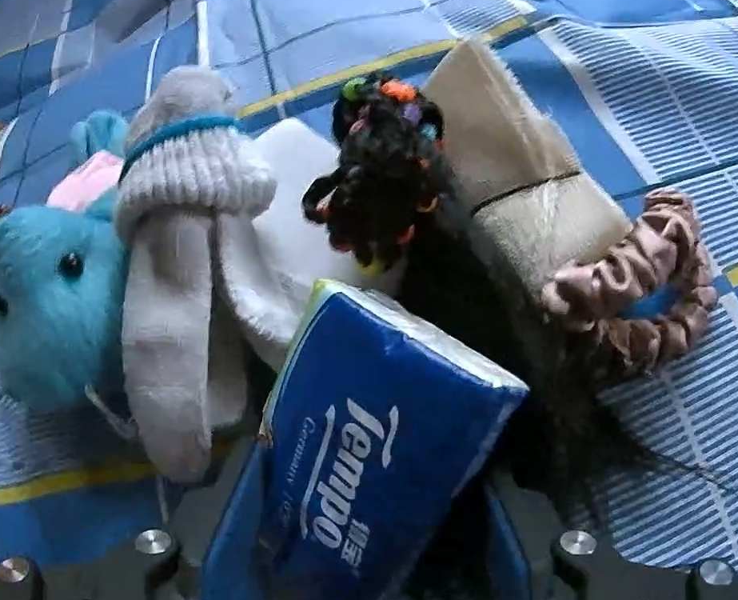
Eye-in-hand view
which one is more distant point (381, 30) or point (96, 499)
Use a full sentence.
Of point (381, 30) and point (96, 499), the camera is farther from point (381, 30).
Find the depth of point (714, 588). Use a full sentence.
Point (714, 588) sits 5.9 centimeters from the camera.
How distant is point (714, 588) from point (238, 162)? Use a full sentence.
A straight line from point (238, 162) to point (714, 588) would be 15.2 centimeters long.
Please tell me the depth of point (133, 346) as seen from the camera. Use a full sentence.
Looking through the camera, point (133, 346) is about 12.7 centimeters away.
In this picture, how far from the camera is point (238, 162)? Use a full sentence.
In this image, the depth of point (238, 162) is roughly 13.3 centimeters.
Range to point (307, 10)? Use a full sentence.
The camera depth at point (307, 10) is 25.8 centimeters.
I need to know if point (710, 109) is closer than 30 centimeters to the camera.
yes
What is the true 3D distance from point (96, 499) to point (307, 10)? Use a full sentence.
The 3D distance between point (96, 499) and point (307, 10) comes to 27.7 centimeters.
